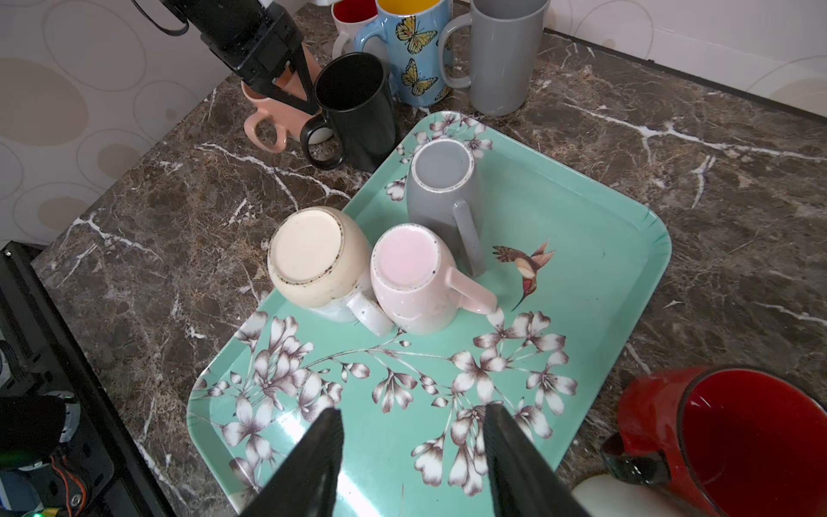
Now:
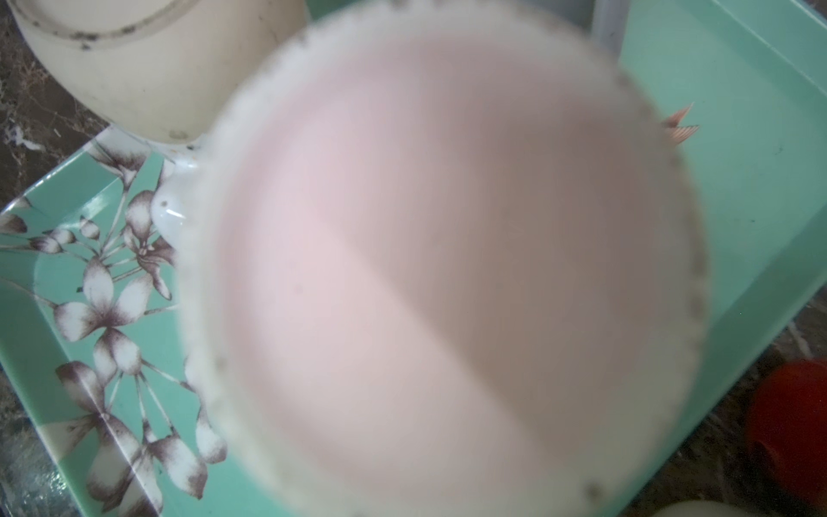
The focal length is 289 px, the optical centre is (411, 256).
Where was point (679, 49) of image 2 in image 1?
[537, 209]
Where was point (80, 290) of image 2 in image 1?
[235, 414]
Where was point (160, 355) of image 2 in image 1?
[282, 444]
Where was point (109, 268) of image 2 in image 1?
[248, 398]
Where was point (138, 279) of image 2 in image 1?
[265, 402]
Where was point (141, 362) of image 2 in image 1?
[272, 451]
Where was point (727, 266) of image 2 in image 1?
[588, 329]
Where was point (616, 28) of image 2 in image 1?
[475, 244]
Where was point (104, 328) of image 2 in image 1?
[249, 435]
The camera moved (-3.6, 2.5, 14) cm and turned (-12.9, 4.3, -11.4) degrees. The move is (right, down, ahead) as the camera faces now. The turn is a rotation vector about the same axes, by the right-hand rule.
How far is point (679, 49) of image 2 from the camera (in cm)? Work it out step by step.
In image 1: (537, 209)
Lens distortion: small, but non-square pixels can throw off triangulation
Depth ≈ 17.9 cm
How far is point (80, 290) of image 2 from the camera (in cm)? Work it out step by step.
In image 1: (235, 414)
Lens distortion: small, but non-square pixels can throw off triangulation
Depth ≈ 16.4 cm
